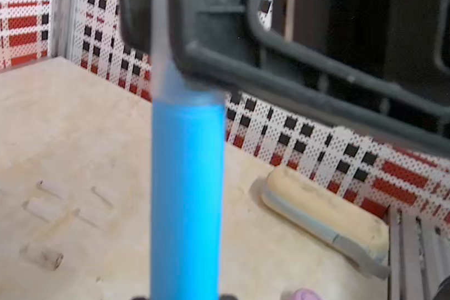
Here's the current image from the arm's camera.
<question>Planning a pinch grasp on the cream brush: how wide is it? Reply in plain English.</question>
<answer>Best guess: 6.5 centimetres.</answer>
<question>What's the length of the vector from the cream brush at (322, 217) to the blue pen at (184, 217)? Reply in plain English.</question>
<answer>That's roughly 49.7 centimetres.</answer>
